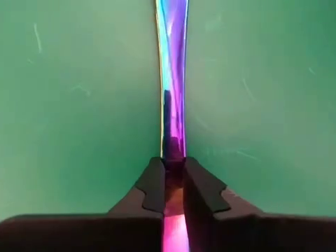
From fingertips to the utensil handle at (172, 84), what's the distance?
approximately 39 mm

